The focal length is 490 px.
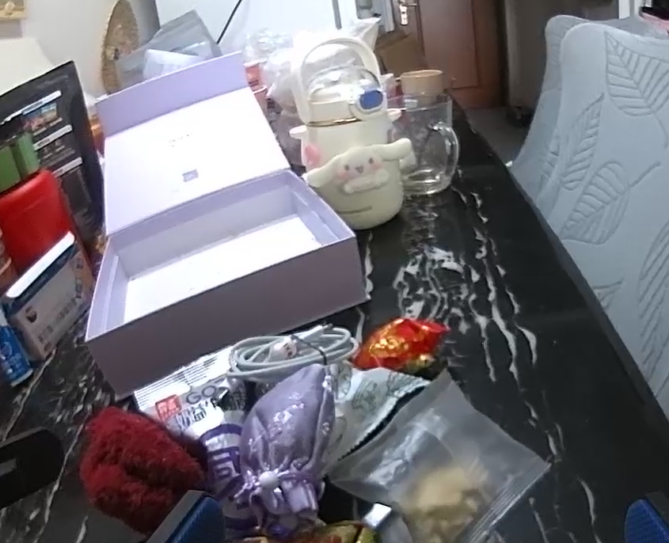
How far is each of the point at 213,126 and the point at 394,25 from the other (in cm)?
360.2

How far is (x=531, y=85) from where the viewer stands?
3.354 meters

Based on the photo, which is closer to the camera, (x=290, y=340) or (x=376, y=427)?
(x=376, y=427)

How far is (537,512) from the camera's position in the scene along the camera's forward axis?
203mm

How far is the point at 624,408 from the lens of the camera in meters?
0.244

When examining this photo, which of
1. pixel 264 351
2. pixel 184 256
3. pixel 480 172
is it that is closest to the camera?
pixel 264 351

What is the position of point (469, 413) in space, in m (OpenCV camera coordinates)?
(0.067, 0.071, 0.230)

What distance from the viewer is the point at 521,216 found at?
0.479m

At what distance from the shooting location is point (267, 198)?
560 mm

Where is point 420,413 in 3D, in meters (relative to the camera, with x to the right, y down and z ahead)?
(0.042, 0.070, 0.231)

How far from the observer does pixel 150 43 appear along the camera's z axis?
776 mm

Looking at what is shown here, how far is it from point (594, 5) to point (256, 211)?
2.287 meters

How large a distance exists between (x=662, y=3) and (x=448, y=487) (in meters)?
2.092

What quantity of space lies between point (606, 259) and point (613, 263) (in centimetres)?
1.4

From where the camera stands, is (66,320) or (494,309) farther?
(66,320)

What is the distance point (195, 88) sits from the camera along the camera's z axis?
0.661 metres

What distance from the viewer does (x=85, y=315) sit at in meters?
0.497

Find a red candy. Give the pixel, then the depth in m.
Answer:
(399, 343), 0.296 m

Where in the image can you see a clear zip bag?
[450, 491]
